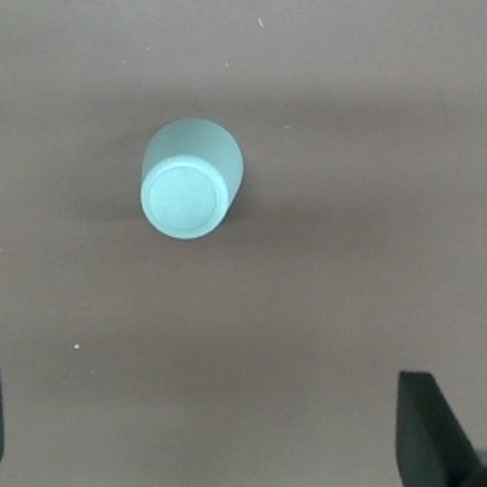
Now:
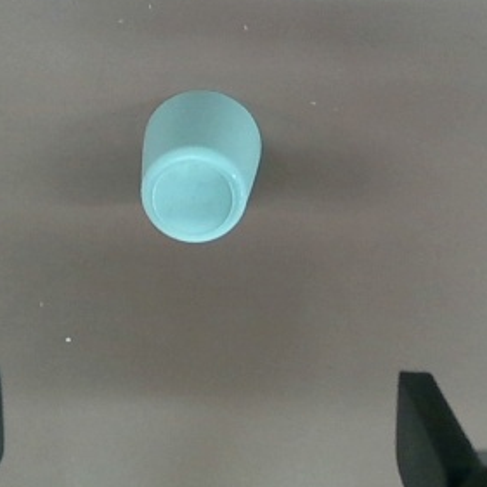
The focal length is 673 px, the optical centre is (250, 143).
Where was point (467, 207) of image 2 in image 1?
[423, 215]
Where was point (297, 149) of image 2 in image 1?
[274, 168]
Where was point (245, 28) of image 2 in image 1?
[226, 65]
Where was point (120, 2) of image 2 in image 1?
[123, 45]
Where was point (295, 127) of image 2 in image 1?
[272, 148]
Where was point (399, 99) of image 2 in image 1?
[359, 122]
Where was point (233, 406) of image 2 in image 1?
[225, 409]
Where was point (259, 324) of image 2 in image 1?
[246, 329]
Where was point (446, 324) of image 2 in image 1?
[413, 326]
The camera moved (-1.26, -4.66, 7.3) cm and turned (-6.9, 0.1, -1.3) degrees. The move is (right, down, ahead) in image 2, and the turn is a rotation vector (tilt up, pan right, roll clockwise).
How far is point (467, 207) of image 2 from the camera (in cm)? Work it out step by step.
Match in image 1: (423, 215)
Lens distortion: small
Without the rotation = (423, 215) rotated by (6.9, -0.1, 1.3) degrees = (420, 138)
Parallax in y = 138 - 207 = -69 px
Pixels from centre = 138 - 143 = -5 px
Depth = (focal length × move down - pixels from centre × move ahead) / parallax = (673 × (-4.66) - (-5) × 7.3) / (-69) = (-3136.18 - (-36.5)) / (-69) = -3099.68 / (-69) = 44.9 cm
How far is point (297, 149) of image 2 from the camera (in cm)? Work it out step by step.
Match in image 1: (274, 168)
Lens distortion: small
Without the rotation = (274, 168) rotated by (6.9, -0.1, 1.3) degrees = (273, 87)
Parallax in y = 87 - 149 = -62 px
Pixels from centre = 87 - 143 = -56 px
Depth = (focal length × move down - pixels from centre × move ahead) / parallax = (673 × (-4.66) - (-56) × 7.3) / (-62) = (-3136.18 - (-408.8)) / (-62) = -2727.38 / (-62) = 44.0 cm
